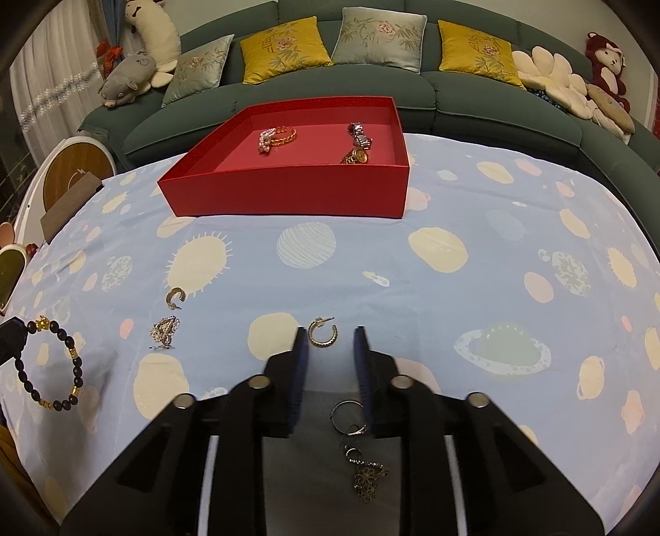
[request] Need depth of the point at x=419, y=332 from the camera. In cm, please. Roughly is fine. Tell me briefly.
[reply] The point at x=419, y=332 is at a depth of 14 centimetres.
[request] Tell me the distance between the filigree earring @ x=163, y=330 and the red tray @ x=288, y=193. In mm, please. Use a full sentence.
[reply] The vector from the filigree earring @ x=163, y=330 to the red tray @ x=288, y=193 has a length of 147 millimetres.
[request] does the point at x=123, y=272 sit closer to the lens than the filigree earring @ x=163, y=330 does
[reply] No
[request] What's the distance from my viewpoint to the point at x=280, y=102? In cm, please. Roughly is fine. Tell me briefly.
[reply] The depth of the point at x=280, y=102 is 34 centimetres.
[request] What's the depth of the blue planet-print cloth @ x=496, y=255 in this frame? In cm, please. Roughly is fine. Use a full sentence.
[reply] Seen from the camera, the blue planet-print cloth @ x=496, y=255 lies at a depth of 17 centimetres.
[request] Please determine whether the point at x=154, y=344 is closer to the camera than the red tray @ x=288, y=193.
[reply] Yes
